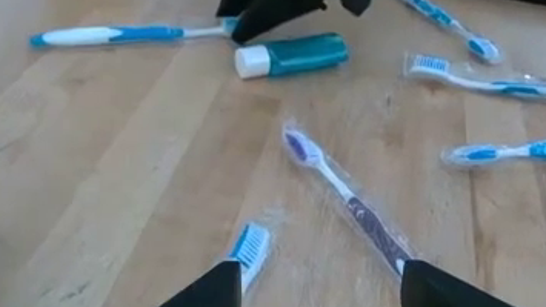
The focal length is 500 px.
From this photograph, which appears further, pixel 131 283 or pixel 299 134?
pixel 299 134

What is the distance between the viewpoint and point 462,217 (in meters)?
0.307

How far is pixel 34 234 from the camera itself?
0.265m

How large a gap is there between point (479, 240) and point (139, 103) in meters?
0.244

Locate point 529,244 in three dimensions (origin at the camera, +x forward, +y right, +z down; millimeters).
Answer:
(295, 155, 55)

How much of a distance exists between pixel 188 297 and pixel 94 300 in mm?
178

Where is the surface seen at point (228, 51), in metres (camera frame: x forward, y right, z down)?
(0.424, -0.037, -0.085)

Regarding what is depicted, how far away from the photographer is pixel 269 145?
0.339 meters

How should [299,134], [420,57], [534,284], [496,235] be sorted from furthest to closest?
1. [420,57]
2. [299,134]
3. [496,235]
4. [534,284]

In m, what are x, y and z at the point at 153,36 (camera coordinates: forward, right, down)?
(0.418, -0.099, -0.096)

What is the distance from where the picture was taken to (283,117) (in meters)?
0.364

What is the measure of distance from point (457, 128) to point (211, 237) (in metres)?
0.210

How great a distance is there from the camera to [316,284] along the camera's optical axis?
0.259 meters

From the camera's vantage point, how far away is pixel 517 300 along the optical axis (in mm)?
264

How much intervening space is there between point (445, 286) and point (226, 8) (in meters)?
0.401

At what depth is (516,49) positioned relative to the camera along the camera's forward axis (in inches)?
18.86

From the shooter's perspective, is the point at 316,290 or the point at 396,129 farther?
the point at 396,129

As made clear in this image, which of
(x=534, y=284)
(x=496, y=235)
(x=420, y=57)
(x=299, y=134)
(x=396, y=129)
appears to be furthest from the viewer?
(x=420, y=57)

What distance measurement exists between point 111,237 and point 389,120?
21.6 centimetres

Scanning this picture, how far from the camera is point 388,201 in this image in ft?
1.018

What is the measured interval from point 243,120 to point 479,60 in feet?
0.776

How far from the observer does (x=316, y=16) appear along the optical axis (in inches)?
19.20

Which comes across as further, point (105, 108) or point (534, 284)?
point (105, 108)
